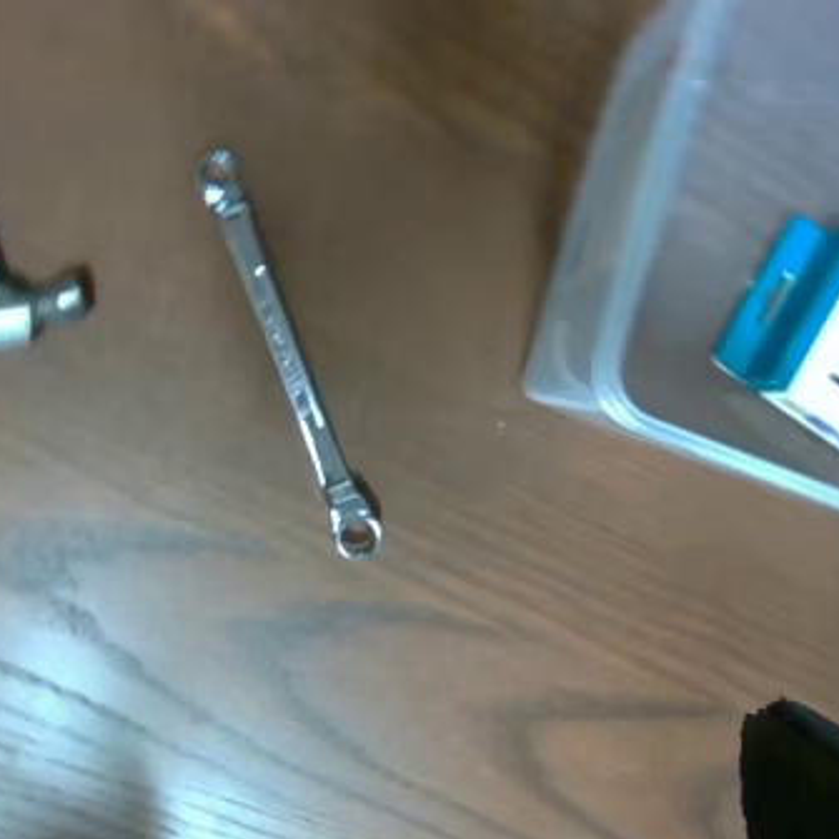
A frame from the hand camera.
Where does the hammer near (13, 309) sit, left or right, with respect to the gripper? left
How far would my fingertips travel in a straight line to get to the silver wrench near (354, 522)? ~22.8 centimetres
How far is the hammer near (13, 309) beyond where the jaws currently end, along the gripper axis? ~21.6 centimetres
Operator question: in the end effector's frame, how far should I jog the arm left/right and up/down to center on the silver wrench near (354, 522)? 0.2 centimetres to the right and 9.5 centimetres down
